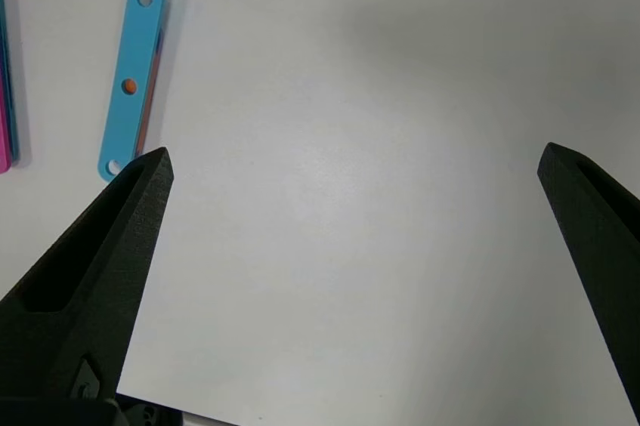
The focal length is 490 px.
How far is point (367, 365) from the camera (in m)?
0.31
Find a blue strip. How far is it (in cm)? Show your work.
Position in the image: (141, 16)
Edge pixels: (114, 77), (151, 84)
Span in pixels = √((151 − 114)² + (84 − 77)²) = 38 px
True span ≈ 2.1 cm
Distance from the camera = focal length × true span ÷ span in pixels = 490 × 2.1 ÷ 38 = 27.1 cm
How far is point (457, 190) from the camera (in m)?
0.28
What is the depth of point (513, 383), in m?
0.30
